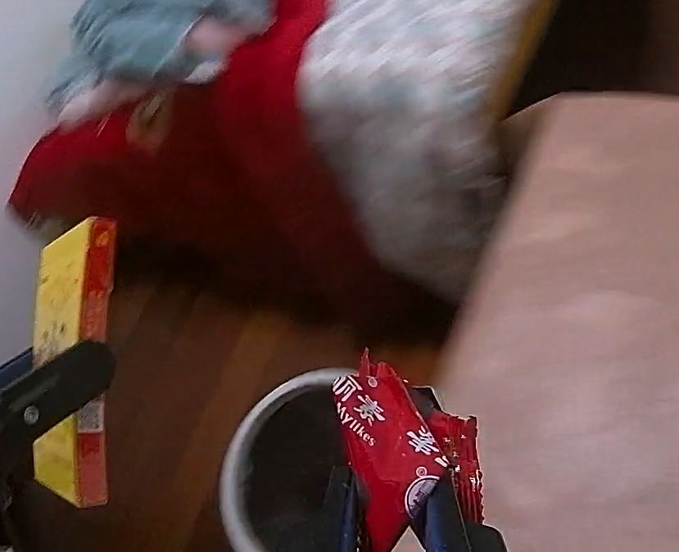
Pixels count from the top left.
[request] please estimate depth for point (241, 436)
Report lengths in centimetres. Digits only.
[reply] 57.6
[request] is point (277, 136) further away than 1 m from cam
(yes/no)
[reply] No.
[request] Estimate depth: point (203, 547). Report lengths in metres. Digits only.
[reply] 0.882
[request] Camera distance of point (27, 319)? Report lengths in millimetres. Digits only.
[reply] 1545
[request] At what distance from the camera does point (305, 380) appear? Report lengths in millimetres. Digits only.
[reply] 576
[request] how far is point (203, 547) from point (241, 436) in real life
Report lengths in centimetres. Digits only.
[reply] 48.9
